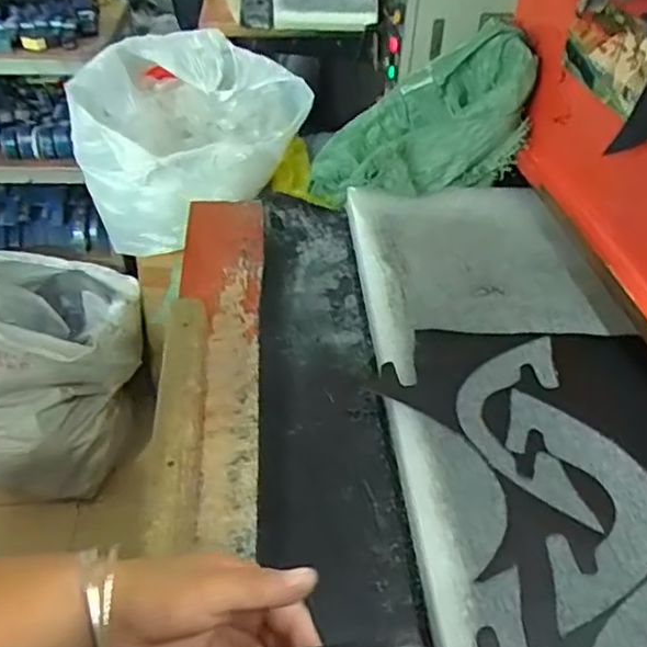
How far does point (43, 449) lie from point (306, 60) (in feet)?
3.946

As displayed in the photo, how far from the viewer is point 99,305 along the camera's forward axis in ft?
5.860

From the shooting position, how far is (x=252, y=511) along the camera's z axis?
61.0cm

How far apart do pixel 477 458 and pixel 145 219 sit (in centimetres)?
108.1

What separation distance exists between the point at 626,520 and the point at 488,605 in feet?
0.525

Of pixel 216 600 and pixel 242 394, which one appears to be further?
pixel 242 394

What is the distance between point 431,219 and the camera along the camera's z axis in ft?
3.284

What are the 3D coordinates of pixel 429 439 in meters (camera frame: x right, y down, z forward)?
(0.104, 0.113, 0.663)

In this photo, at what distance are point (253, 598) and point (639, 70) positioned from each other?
0.724 meters

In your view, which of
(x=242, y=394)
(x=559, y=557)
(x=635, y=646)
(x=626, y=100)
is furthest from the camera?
(x=626, y=100)

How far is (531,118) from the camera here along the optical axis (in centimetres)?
103.2

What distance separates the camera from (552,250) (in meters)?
0.936

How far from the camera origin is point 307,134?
82.10 inches

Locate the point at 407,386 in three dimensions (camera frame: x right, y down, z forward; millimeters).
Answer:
(90, 67, 723)

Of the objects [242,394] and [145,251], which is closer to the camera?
[242,394]

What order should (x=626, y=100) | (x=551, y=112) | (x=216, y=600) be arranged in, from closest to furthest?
(x=216, y=600) < (x=626, y=100) < (x=551, y=112)

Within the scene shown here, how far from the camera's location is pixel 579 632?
20.43 inches

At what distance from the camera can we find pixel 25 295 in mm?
1643

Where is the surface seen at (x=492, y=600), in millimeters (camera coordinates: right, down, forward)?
(134, 219, 538)

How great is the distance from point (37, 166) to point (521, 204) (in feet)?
3.614

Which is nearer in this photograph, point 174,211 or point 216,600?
point 216,600

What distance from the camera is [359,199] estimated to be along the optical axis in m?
1.031

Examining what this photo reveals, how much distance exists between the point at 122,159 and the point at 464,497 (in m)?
0.995
